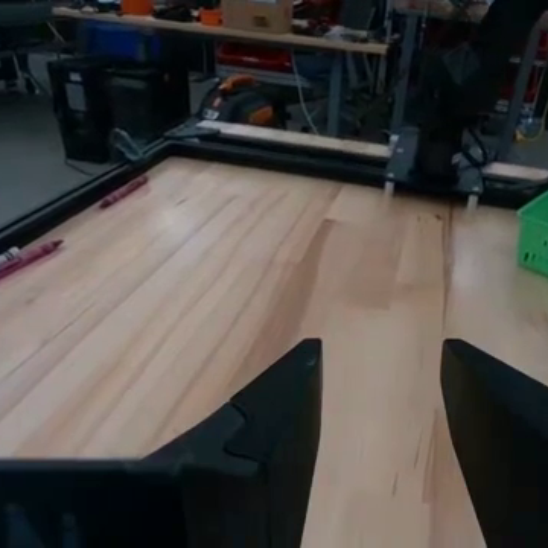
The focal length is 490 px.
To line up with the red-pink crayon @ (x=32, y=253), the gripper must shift left.
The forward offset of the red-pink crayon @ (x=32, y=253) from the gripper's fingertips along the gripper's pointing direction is 32.2 centimeters.
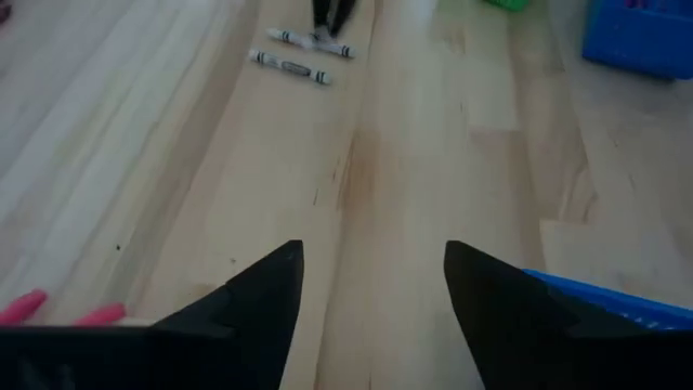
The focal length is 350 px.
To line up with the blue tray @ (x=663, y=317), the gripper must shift right.
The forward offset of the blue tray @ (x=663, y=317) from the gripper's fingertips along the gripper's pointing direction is 3.9 centimeters.
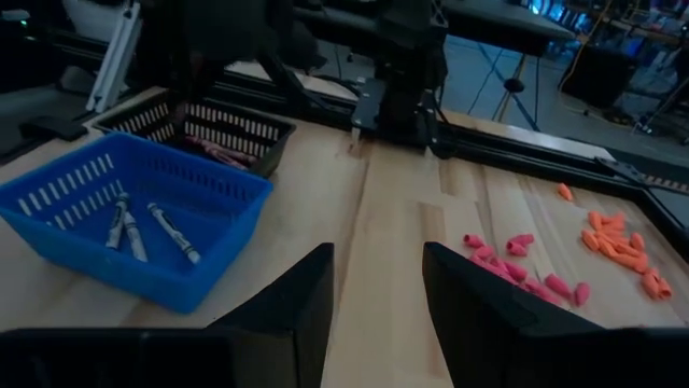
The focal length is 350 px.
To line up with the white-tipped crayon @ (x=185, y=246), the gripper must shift left.
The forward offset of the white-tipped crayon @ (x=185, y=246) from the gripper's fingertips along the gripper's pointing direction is 14.8 centimeters.
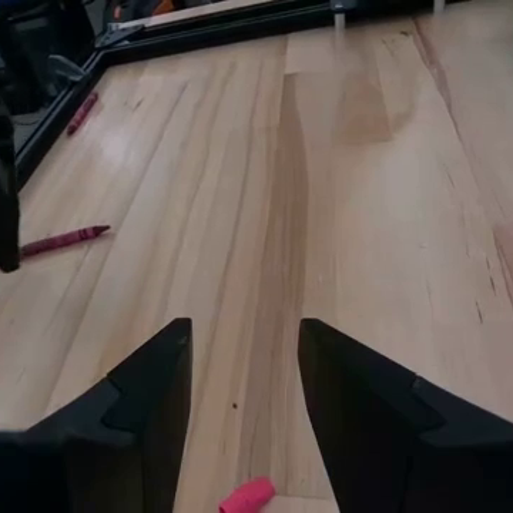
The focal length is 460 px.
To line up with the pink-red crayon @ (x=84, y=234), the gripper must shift left.
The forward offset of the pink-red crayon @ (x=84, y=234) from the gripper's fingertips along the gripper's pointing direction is 25.6 centimeters.
